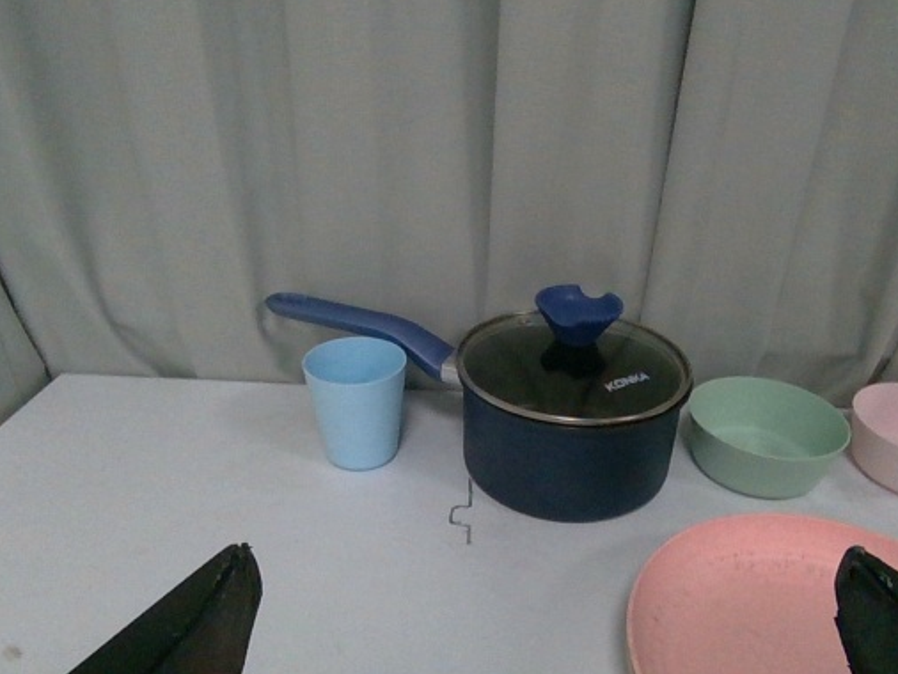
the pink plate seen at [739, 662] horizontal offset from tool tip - right: 6 inches
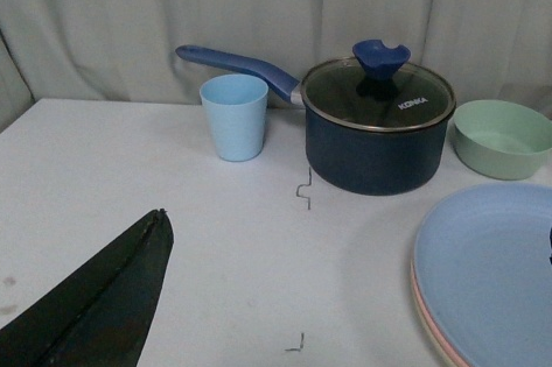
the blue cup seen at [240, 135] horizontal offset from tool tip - left: 3 inches
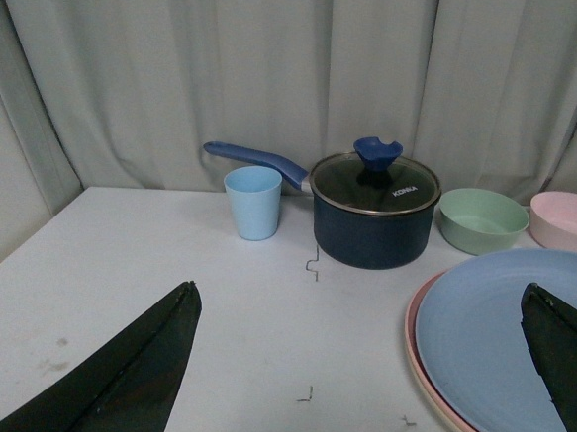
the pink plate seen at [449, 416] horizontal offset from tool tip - right: 4 inches
